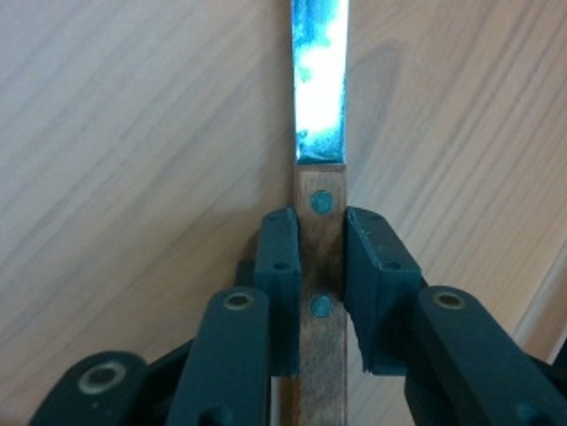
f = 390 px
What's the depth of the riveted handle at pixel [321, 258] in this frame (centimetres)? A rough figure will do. ~9 cm
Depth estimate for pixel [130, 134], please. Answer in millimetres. ~101 mm
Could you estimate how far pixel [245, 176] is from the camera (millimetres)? ~113 mm
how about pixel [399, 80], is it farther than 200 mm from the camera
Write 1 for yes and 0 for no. 0
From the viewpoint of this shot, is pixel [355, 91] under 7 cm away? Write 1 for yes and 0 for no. 0
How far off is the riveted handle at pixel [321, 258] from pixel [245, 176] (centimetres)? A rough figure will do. ~4 cm
